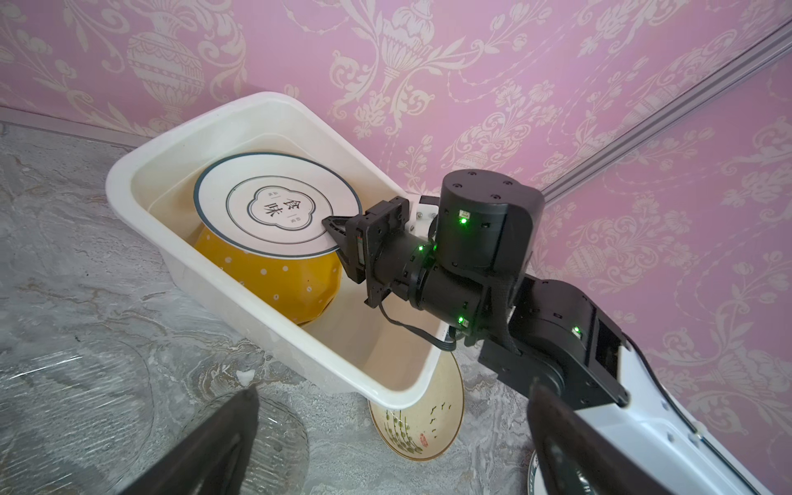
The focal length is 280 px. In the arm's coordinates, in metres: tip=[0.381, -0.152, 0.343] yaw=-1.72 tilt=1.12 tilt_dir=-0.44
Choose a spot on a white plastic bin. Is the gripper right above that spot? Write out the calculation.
White plastic bin: at (268, 116)
Where the gripper would land: (252, 429)
Error right in the picture ≈ -0.078 m (measured parallel to the ground, though from here the point appears right of the landing spot)
Error up in the picture ≈ 0.311 m
Picture right, in the arm's axes = (cos(yaw), sin(yaw)) = (cos(-1.72), sin(-1.72)) = (-0.149, -0.989)
Picture up, in the arm's axes = (-sin(yaw), cos(yaw)) = (0.989, -0.149)
Move = error right × picture right + error up × picture up = -0.078 × (-0.149, -0.989) + 0.311 × (0.989, -0.149) = (0.319, 0.031) m
New position = tip + move = (0.381, -0.152) + (0.319, 0.031) = (0.700, -0.121) m
Length of the move = √(0.319² + 0.031²) = 0.321 m
Lined up (within 0.02 m)? 0.321 ≥ 0.02, so no
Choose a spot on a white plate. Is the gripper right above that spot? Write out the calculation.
White plate: at (265, 198)
Where the gripper would land: (252, 429)
Error right in the picture ≈ -0.055 m (measured parallel to the ground, though from here the point appears right of the landing spot)
Error up in the picture ≈ 0.214 m
Picture right, in the arm's axes = (cos(yaw), sin(yaw)) = (cos(-1.72), sin(-1.72)) = (-0.149, -0.989)
Picture up, in the arm's axes = (-sin(yaw), cos(yaw)) = (0.989, -0.149)
Move = error right × picture right + error up × picture up = -0.055 × (-0.149, -0.989) + 0.214 × (0.989, -0.149) = (0.220, 0.023) m
New position = tip + move = (0.381, -0.152) + (0.220, 0.023) = (0.601, -0.129) m
Length of the move = √(0.220² + 0.023²) = 0.221 m
Lined up (within 0.02 m)? 0.221 ≥ 0.02, so no
